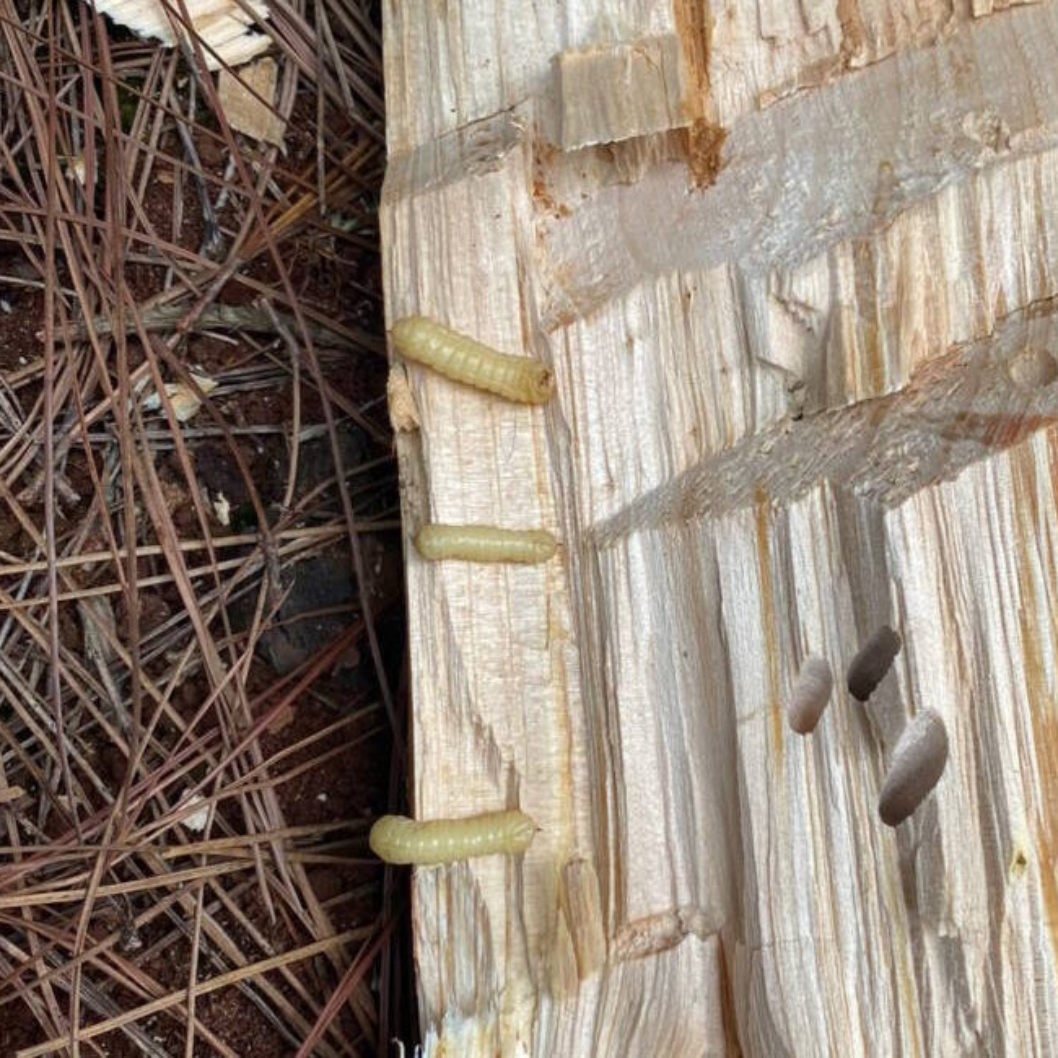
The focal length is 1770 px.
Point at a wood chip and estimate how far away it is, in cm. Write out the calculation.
Position in the image: (253, 101)
Edge pixels: (243, 67), (264, 142)
Span in the image = sqrt((264 - 243)^2 + (142 - 67)^2) = 78 px
True span ≈ 1.7 cm
Depth = focal length * true span / span in the image = 1770 * 1.7 / 78 = 38.6 cm
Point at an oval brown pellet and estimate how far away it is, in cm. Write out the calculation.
Position in the image: (913, 767)
Edge pixels: (889, 824), (936, 713)
Span in the image = sqrt((936 - 889)^2 + (824 - 713)^2) = 121 px
True span ≈ 2.0 cm
Depth = focal length * true span / span in the image = 1770 * 2.0 / 121 = 29.3 cm
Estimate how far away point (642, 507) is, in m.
0.341
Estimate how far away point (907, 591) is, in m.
0.296
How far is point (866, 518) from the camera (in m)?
0.301
